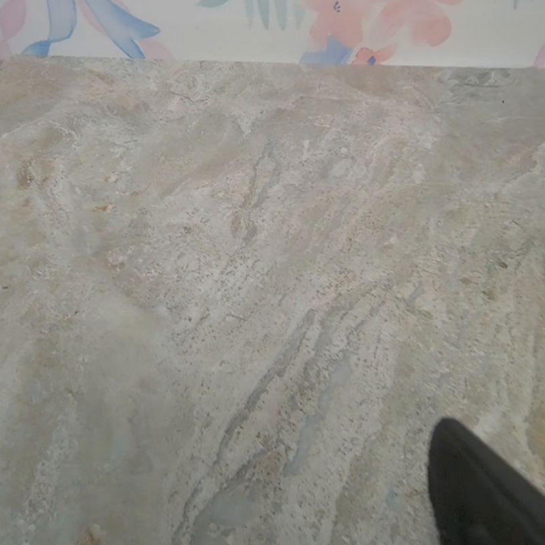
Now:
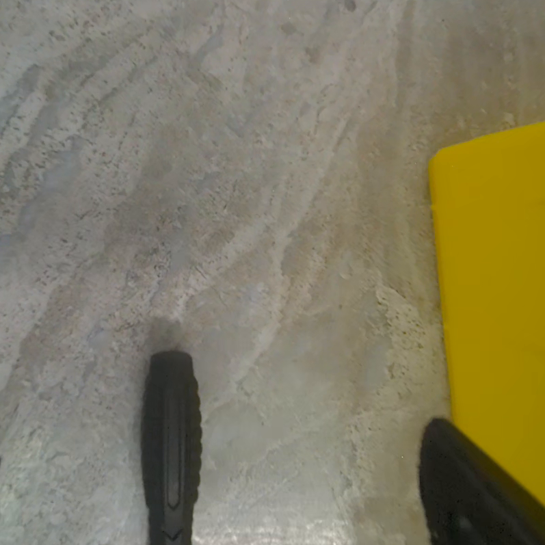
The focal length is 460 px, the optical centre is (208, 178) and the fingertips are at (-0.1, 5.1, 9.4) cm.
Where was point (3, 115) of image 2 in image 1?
[297, 338]
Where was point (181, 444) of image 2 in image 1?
out of view
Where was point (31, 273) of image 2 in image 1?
[333, 445]
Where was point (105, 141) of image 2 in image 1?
[364, 352]
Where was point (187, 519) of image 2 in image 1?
out of view
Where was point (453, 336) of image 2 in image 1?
out of view
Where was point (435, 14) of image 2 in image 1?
out of view
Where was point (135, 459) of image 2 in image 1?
out of view
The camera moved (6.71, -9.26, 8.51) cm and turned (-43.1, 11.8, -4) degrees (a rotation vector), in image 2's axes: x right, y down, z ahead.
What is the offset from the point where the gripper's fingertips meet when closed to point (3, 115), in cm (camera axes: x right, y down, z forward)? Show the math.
Match in image 1: (297, 338)
Lens distortion: small
Corrected for the turn = (297, 338) rotated by (43.1, -11.8, 4) degrees = (199, -24)
Disparity in x = 199 − 3 = 196 px
Pixels from centre = 199 − 208 = -9 px
Depth = (focal length × move right − pixels from centre × move ahead) ÷ disparity = (460 × 6.71 − (-9) × 8.51) ÷ 196 = (3086.6 − (-76.59)) ÷ 196 = 3163.19 ÷ 196 = 16.1 cm
Right of the camera = (x − centre x) × depth ÷ focal length = (3 − 208) × 16.1 ÷ 460 = -7.2 cm
Down from the camera = (y − centre y) × depth ÷ focal length = (115 − 178) × 16.1 ÷ 460 = -2.2 cm
From the fingertips = (right, down, depth) − fingertips = (-7.2, -2.2, 16.1) − (-0.1, 5.1, 9.4) = (-7.1, -7.3, 6.7) cm
Between the fingers? no
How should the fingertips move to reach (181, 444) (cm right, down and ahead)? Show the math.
Match in image 1: out of view, so can't triangulate
Estimated depth ≈ 14.7 cm
Right of the camera ≈ -0.8 cm
Down from the camera ≈ 7.9 cm
From the fingertips = (right, down, depth) − fingertips = (-0.8, 7.9, 14.7) − (-0.1, 5.1, 9.4) = (-0.7, 2.8, 5.3) cm
Between the fingers? no
